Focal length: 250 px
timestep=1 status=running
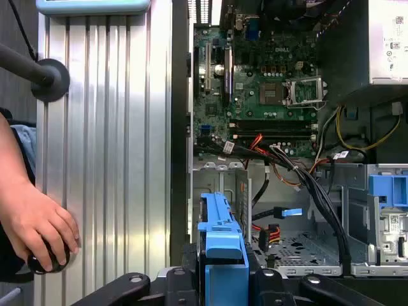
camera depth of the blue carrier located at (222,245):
12.2 centimeters
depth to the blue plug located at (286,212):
30.1 centimeters
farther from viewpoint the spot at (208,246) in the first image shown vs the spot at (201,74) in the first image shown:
the spot at (201,74) in the first image shown
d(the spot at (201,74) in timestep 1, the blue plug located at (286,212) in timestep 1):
29.1 centimeters
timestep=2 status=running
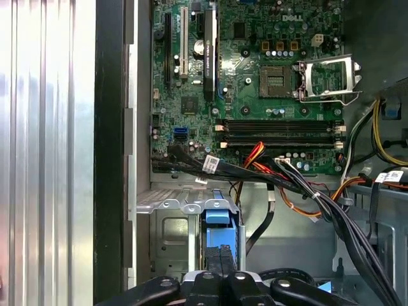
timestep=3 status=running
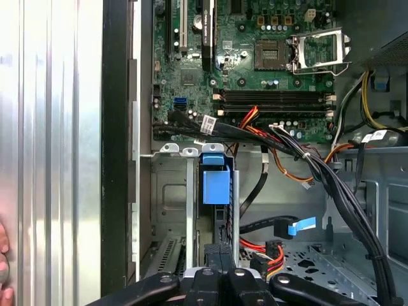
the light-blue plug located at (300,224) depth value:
18.1 centimeters
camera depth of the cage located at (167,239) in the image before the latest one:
33.3 centimeters
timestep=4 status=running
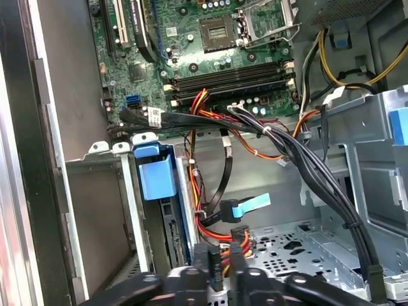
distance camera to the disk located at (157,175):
18.1 centimeters
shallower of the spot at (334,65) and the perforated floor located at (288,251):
the perforated floor located at (288,251)
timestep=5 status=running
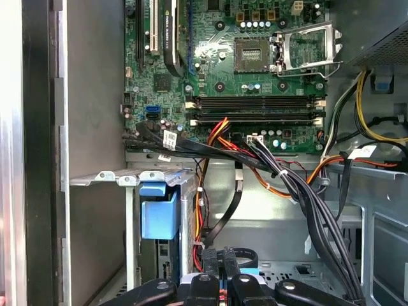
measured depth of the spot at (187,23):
27.9 centimeters
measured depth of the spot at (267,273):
31.0 centimeters
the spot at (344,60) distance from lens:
26.5 centimeters
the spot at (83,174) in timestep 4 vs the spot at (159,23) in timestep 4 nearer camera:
the spot at (83,174) in timestep 4
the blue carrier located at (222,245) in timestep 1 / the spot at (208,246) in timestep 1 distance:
0.7 centimeters
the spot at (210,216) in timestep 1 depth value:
16.8 centimeters
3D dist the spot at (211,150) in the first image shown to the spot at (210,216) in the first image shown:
25.0 centimeters
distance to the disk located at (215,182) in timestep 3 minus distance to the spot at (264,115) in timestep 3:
-13.5 centimeters
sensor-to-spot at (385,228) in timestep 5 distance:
18.9 centimeters
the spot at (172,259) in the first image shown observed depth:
30.7 centimeters
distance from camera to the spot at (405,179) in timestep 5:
16.6 centimeters
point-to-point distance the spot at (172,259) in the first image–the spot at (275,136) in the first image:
27.9 centimeters
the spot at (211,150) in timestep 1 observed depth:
41.3 centimeters
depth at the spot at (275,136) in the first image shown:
45.9 centimeters
